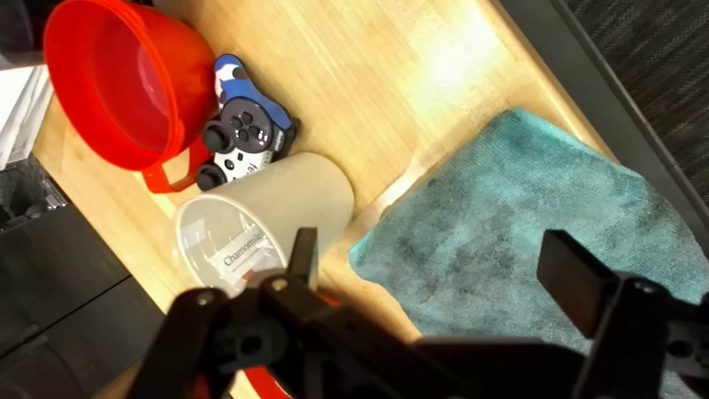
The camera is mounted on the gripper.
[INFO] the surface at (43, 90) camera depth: 20in
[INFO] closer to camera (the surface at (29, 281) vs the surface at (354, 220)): the surface at (354, 220)
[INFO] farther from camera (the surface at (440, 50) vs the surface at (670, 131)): the surface at (670, 131)
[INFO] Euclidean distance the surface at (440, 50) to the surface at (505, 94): 2in
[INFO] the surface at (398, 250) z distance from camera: 12in
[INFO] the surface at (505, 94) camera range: 11in
